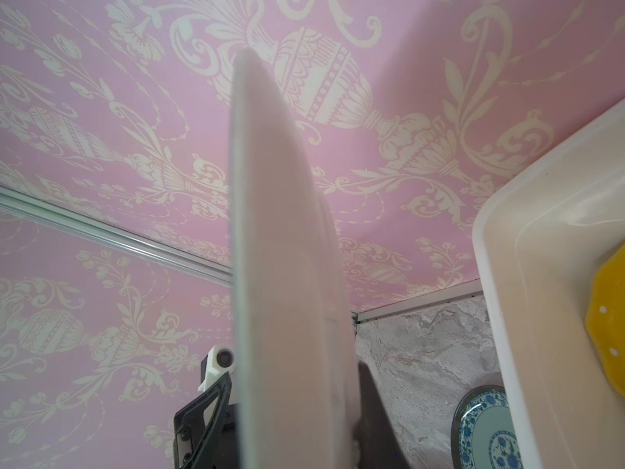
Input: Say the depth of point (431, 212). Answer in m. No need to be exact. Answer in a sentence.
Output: In camera coordinates, point (431, 212) has a depth of 0.35m.
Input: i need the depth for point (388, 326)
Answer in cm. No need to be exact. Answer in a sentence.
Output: Looking through the camera, point (388, 326) is about 64cm away.
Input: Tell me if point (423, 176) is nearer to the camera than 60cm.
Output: Yep.
